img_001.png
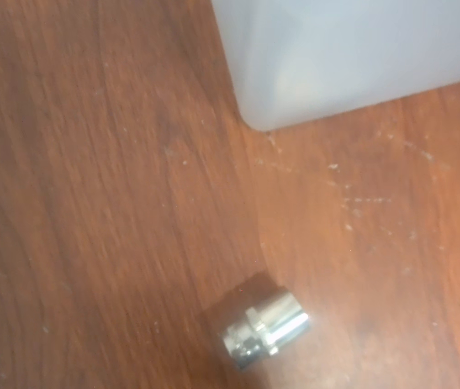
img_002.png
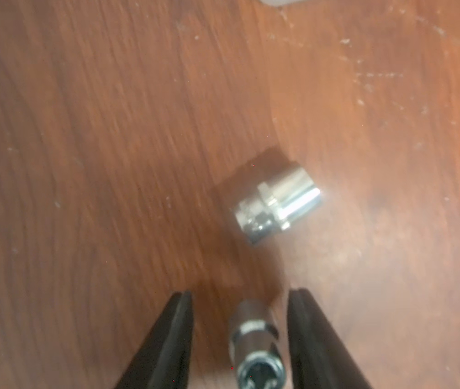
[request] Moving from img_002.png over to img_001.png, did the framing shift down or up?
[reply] up
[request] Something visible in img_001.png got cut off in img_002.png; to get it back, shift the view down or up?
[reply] up
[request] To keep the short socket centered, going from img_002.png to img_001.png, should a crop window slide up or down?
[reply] down
